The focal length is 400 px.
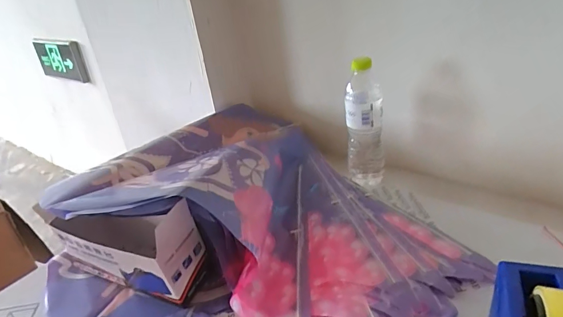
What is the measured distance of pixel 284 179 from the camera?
28.10 inches

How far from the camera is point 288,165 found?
0.766m

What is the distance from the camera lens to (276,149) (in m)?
0.722

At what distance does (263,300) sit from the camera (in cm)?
53.8

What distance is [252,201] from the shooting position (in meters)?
0.551

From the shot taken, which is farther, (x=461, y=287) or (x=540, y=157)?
(x=540, y=157)

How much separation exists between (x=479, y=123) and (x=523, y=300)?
1.315ft

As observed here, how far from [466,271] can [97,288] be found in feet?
1.696

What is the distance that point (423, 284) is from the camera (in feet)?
1.620

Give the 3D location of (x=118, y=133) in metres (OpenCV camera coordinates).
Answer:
(-0.677, -0.103, 1.665)

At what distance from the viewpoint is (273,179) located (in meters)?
0.657

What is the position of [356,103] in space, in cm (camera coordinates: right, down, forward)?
(12.2, -8.9, 65.7)

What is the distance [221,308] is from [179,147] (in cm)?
28.8

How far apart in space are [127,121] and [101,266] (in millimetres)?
1130

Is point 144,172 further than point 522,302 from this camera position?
Yes

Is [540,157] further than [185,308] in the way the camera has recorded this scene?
Yes

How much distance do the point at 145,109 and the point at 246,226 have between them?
1.163 m

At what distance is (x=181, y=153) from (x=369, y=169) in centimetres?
33.4

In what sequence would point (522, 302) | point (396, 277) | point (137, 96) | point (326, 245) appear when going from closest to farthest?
point (522, 302) < point (396, 277) < point (326, 245) < point (137, 96)

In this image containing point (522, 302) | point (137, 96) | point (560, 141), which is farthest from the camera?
point (137, 96)

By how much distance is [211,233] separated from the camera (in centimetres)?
54.5

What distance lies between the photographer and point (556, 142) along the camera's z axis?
0.664 meters

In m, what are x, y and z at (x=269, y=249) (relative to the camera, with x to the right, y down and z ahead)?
(-0.018, 0.136, 0.601)
